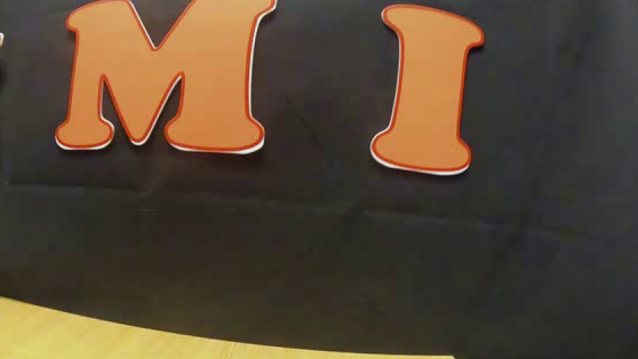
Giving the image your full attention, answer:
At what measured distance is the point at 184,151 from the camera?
20.17 inches

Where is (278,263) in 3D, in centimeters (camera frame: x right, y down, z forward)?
(-6.1, 14.5, 54.1)

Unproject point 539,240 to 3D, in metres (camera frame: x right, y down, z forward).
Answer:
(0.383, 0.095, 0.543)

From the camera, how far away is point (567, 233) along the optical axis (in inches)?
21.33

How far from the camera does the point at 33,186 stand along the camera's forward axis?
1.662 feet

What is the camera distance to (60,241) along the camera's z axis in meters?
0.53

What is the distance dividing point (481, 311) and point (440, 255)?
0.15m

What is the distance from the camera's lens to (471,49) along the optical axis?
521mm

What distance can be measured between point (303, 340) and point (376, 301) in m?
0.15

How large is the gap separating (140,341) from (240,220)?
0.31m

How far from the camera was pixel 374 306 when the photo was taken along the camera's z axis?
55.5 centimetres

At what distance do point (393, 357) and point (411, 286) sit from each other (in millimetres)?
161

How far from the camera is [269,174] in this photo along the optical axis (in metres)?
0.52

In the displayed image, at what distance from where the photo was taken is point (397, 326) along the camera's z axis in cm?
56.1

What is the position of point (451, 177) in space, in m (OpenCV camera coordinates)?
(0.199, -0.010, 0.530)

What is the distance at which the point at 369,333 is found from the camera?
56.2 cm

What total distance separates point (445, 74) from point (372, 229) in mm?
292

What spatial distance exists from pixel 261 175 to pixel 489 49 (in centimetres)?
43.9
